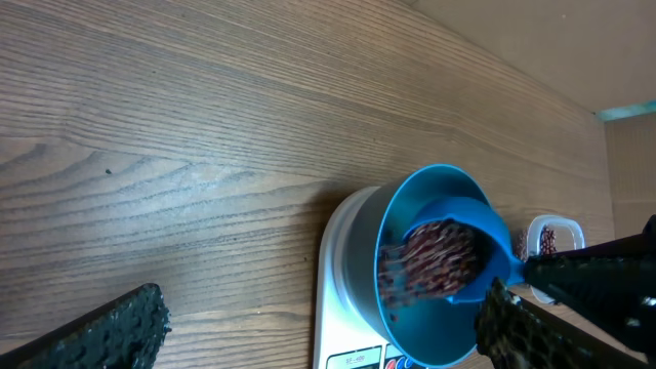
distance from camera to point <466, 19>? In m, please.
0.478m

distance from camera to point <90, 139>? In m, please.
0.232m

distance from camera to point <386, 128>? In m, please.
0.400m

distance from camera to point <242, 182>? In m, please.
0.291m

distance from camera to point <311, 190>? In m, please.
0.331m

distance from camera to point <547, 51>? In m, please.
0.559m

